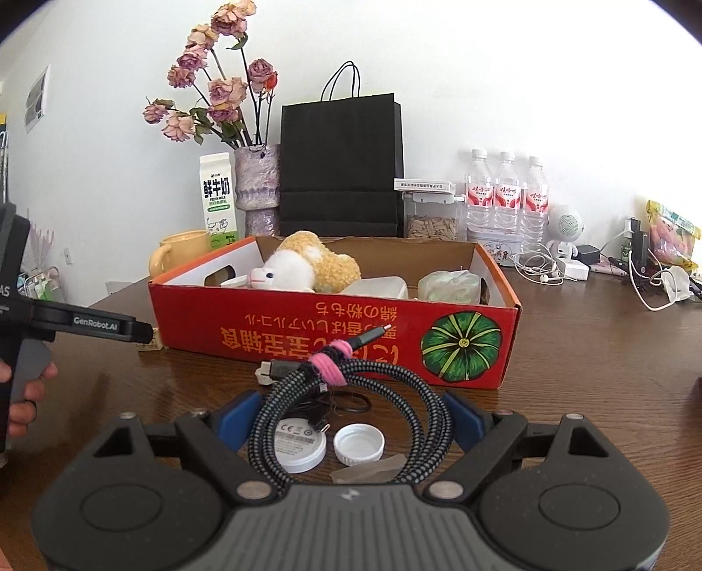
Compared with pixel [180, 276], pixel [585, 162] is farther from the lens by 21.6 centimeters.
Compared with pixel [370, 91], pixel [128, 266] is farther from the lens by 42.3 centimeters.
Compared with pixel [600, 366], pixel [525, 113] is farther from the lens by 28.4 centimeters.
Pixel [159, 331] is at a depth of 29.7 centimeters.
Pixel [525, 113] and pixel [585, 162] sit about 17.5 centimeters from each other.
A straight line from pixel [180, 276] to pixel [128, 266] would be 99.6 centimeters long.
